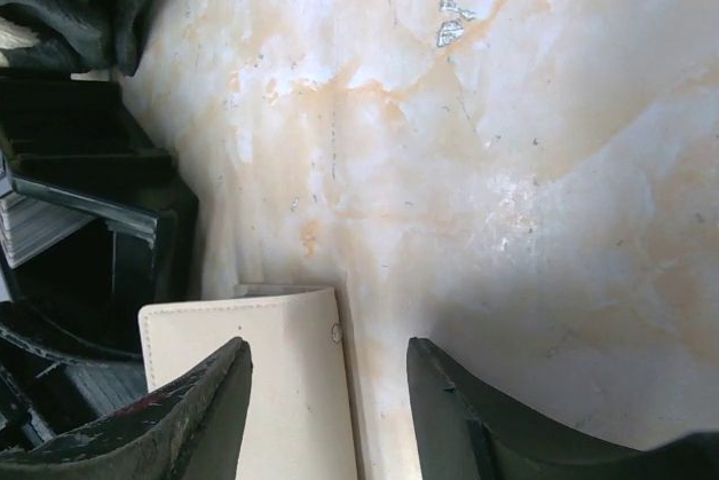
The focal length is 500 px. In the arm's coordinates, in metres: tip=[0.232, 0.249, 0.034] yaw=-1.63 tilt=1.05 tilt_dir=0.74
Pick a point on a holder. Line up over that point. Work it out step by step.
Holder: at (289, 400)
Spot straight below the gripper: (386, 331)
Gap right in the image: about -0.025 m
Gap up in the image: about -0.029 m
Image right, in the arm's axes = (cos(yaw), sin(yaw)) = (cos(-1.63), sin(-1.63)) = (-0.059, -0.998)
Image up, in the arm's axes = (-sin(yaw), cos(yaw)) = (0.998, -0.059)
Move = gap right * image right + gap up * image up = -0.025 * (-0.059, -0.998) + (-0.029) * (0.998, -0.059) = (-0.027, 0.027) m
Target = tip + move = (0.232, 0.249) + (-0.027, 0.027) = (0.205, 0.276) m
Distance to move = sqrt((-0.027)^2 + 0.027^2) = 0.038 m
Already lined up (within 0.02 m)? 0.038 >= 0.02, so no
